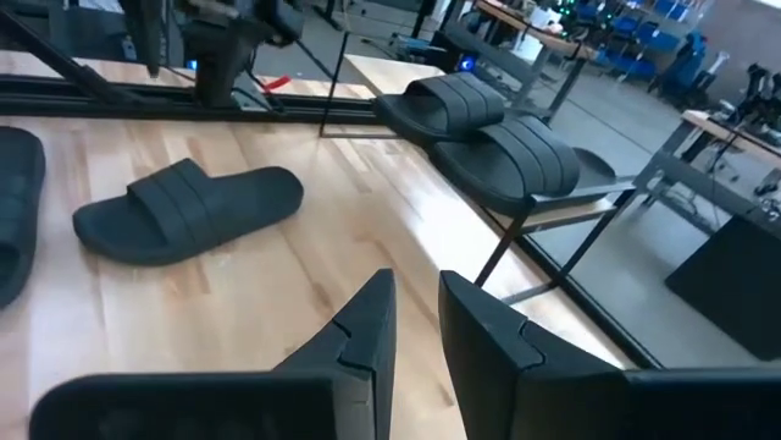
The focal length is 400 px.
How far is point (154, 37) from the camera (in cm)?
31.5
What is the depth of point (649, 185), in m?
2.782
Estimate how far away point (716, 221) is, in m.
2.447
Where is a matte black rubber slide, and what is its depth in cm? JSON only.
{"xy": [183, 212], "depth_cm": 39.0}
